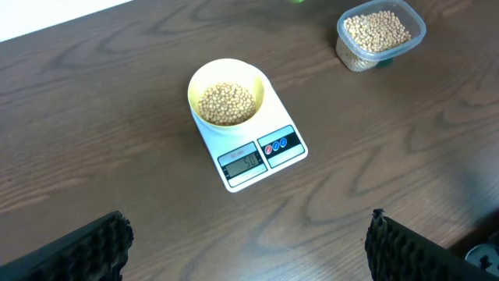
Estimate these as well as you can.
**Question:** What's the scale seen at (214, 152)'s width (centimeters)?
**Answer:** My estimate is 15.1 centimeters.

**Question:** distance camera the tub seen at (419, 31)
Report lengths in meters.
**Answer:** It's roughly 0.472 meters from the lens.

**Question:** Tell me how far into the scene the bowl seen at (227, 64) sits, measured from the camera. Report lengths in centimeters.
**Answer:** 40.7 centimeters from the camera.

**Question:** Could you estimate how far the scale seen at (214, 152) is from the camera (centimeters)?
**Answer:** About 41.5 centimeters from the camera.

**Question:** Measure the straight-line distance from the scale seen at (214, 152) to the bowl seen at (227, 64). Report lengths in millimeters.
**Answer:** It comes to 144 millimeters.

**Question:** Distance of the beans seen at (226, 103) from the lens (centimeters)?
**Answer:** About 41.8 centimeters.

